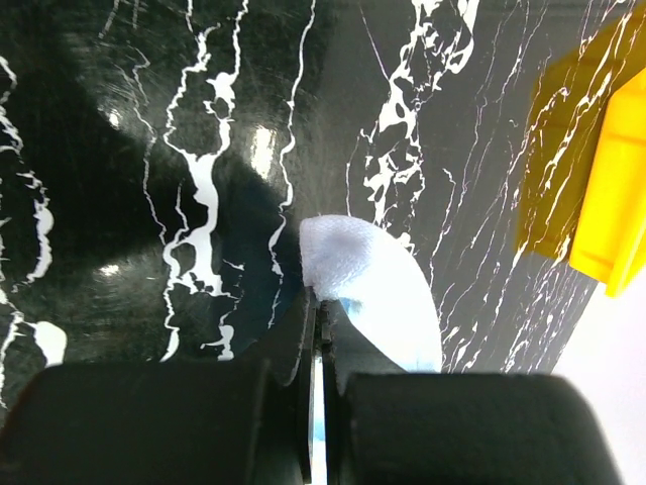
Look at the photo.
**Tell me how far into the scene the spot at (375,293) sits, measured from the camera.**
16.0 cm.

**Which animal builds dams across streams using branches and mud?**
The beaver builds dams from branches and mud.

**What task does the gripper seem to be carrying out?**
It seems to be gripping or picking up a piece of cloth from the surface.

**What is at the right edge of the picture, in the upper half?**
It is a bright yellow plastic object that looks like a tray or bin.

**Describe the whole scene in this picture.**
A dark gripper at the bottom of the view is at a pale, mostly white cloth lying on a black surface with white marble-like veins. A bright yellow plastic object sits near the right edge, and light glints off the shiny surface.

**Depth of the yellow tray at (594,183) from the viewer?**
39.9 cm.

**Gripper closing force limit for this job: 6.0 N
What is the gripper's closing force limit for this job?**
6.0 N

